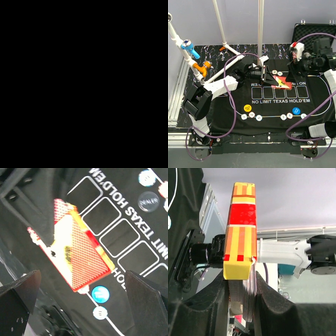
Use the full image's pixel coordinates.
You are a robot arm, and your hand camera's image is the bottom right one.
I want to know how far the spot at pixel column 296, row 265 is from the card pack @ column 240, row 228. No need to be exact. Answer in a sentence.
The estimated distance from the card pack @ column 240, row 228 to the spot at pixel column 296, row 265 is 13 inches.
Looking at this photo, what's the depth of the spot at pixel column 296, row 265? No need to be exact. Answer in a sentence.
In camera coordinates, the spot at pixel column 296, row 265 has a depth of 17 inches.
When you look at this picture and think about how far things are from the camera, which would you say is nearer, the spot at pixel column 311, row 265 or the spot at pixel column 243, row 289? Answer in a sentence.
Comparing the spot at pixel column 311, row 265 with the spot at pixel column 243, row 289, the nearer to the camera is the spot at pixel column 243, row 289.
